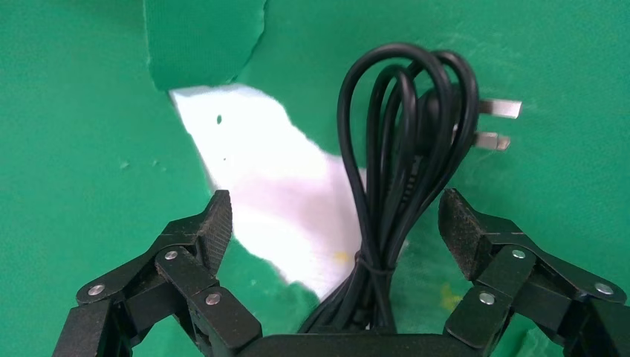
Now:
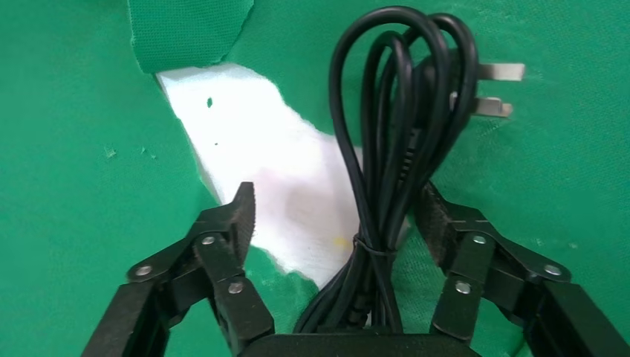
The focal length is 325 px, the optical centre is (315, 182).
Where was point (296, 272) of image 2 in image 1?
[298, 283]
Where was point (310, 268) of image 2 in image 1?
[312, 279]
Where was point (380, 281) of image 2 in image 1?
[377, 297]
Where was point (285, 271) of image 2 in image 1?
[287, 282]
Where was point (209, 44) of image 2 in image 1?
[221, 65]
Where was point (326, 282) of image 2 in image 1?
[327, 294]
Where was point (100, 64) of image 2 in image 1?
[116, 79]
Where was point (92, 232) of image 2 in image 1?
[103, 239]
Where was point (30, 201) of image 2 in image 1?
[45, 207]
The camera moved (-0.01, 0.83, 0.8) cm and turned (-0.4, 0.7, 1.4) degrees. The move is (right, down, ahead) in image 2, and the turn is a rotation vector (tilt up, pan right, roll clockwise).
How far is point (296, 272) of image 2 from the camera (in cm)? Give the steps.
Match in image 1: (298, 283)
Lens distortion: small
Without the rotation = (298, 283) rotated by (0.4, -0.7, -1.4) degrees = (296, 281)
Disparity in y = 281 − 272 = 9 px, too small to triangulate
Depth by eye ≈ 19.0 cm
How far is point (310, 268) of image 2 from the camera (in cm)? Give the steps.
Match in image 1: (312, 279)
Lens distortion: small
Without the rotation = (312, 279) rotated by (0.4, -0.7, -1.4) degrees = (310, 277)
Disparity in y = 277 − 268 = 9 px, too small to triangulate
Depth by eye ≈ 18.8 cm
